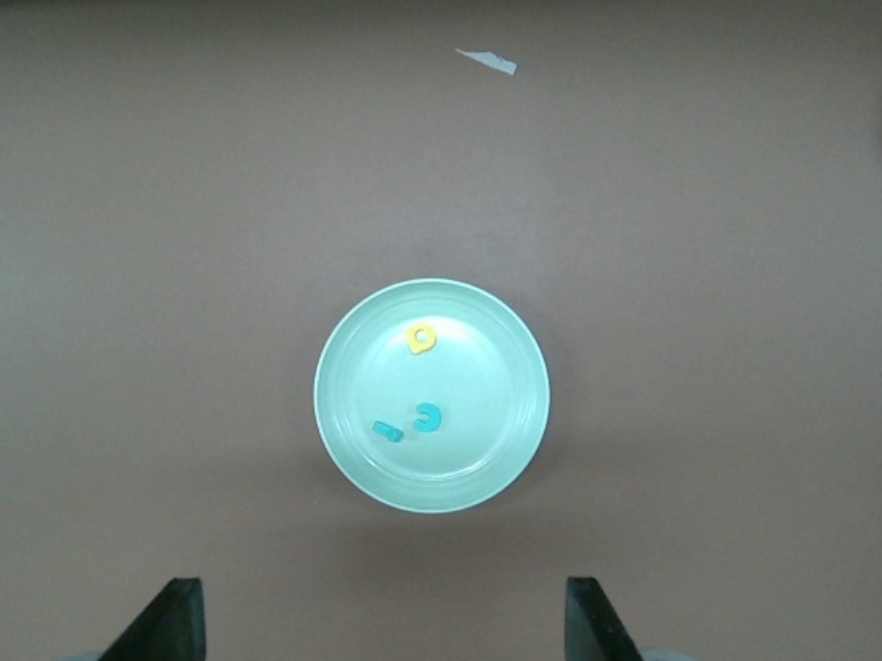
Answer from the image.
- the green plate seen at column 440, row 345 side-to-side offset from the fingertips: 22 millimeters right
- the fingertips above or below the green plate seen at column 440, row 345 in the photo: below
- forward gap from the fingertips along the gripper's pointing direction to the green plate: 373 millimeters
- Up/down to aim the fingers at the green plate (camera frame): up
